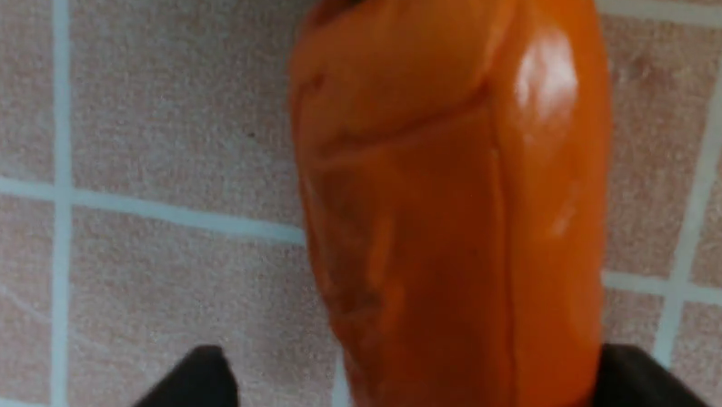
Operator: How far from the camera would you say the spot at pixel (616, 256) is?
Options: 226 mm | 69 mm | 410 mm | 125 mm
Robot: 125 mm
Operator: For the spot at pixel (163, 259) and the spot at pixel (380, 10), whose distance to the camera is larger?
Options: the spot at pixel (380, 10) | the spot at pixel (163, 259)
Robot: the spot at pixel (163, 259)
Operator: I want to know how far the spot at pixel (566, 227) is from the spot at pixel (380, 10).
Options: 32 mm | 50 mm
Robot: 32 mm
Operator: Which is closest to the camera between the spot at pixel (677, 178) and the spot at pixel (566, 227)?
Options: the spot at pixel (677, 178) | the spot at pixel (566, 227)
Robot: the spot at pixel (566, 227)
